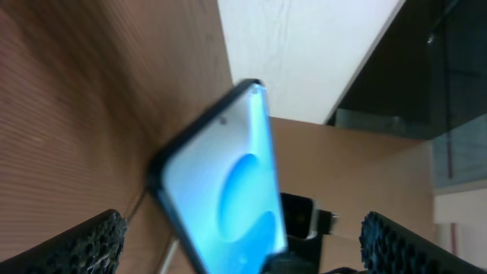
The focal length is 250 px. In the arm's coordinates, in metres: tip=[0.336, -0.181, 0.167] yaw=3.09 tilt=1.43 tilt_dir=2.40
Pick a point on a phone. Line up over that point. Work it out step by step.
Phone: pixel (214, 186)
Spot straight below the gripper: (200, 216)
Offset right in the picture ≈ 0.012 m
Offset up in the picture ≈ 0.000 m
Picture right, in the arm's axes = (cos(yaw), sin(yaw)) = (cos(3.09), sin(3.09)) = (-0.999, 0.052)
Picture up, in the arm's axes = (-sin(yaw), cos(yaw)) = (-0.052, -0.999)
Move = offset right * picture right + offset up * picture up = 0.012 * (-0.999, 0.052) + 0.000 * (-0.052, -0.999) = (-0.012, 0.001) m
New position = tip + move = (0.336, -0.181) + (-0.012, 0.001) = (0.324, -0.180) m
Length of the move = sqrt((-0.012)^2 + 0.001^2) = 0.012 m
Lined up already (within 0.02 m)? 0.012 < 0.02, so yes
